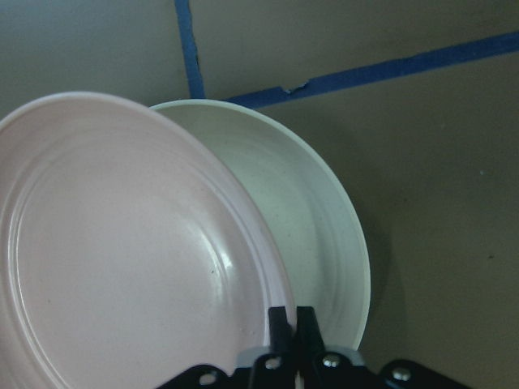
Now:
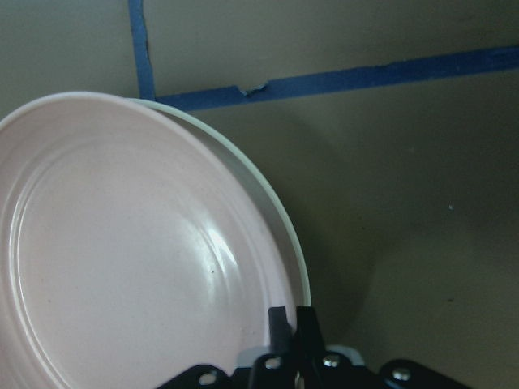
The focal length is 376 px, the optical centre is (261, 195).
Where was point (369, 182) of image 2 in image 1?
[406, 158]
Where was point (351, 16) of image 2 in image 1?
[378, 19]
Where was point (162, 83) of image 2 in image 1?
[212, 91]
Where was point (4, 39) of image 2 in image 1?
[62, 65]
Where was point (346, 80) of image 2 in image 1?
[378, 72]
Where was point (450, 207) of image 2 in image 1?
[481, 172]
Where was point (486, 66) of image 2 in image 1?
[497, 50]
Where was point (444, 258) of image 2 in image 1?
[481, 219]
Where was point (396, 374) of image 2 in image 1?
on the gripper
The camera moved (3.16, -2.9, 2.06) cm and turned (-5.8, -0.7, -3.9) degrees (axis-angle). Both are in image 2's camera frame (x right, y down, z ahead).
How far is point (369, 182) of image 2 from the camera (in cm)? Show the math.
In image 1: (406, 158)
Lens distortion: small
With the camera's turn undone = (406, 158) rotated by (5.8, 0.7, 3.9) degrees = (417, 129)
Shift in y = 129 - 182 = -53 px
Pixels from centre = 129 - 195 = -66 px
Depth = (focal length * move down - pixels from centre * move ahead) / shift = (376 * (-2.9) - (-66) * 2.06) / (-53) = (-1090.4 - (-135.96)) / (-53) = -954.44 / (-53) = 18.0 cm
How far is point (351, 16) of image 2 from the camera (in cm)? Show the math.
In image 1: (378, 19)
Lens distortion: small
With the camera's turn undone = (378, 19) rotated by (5.8, 0.7, 3.9) degrees = (403, -21)
Shift in x = 403 - 351 = 52 px
Pixels from centre = 403 - 261 = 142 px
Depth = (focal length * move right - pixels from centre * move ahead) / shift = (376 * 3.16 - 142 * 2.06) / 52 = (1188.16 - 292.52) / 52 = 895.64 / 52 = 17.2 cm
